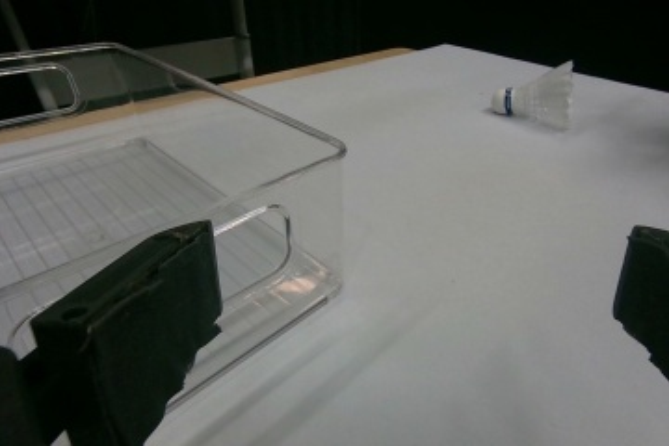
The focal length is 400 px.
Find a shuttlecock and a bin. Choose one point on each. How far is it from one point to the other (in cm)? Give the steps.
Shuttlecock: at (539, 95), depth: about 41.0 cm
Bin: at (160, 203), depth: about 26.7 cm
Difference in the image plane: about 33.0 cm
Depth difference = 41.0 - 26.7 = 14.3 cm
Distance = sqrt(difference in the image plane^2 + depth difference^2) = sqrt(33.0^2 + 14.3^2) = 36.0 cm
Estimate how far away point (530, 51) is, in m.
0.70
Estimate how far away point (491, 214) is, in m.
0.27
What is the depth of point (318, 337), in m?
0.18
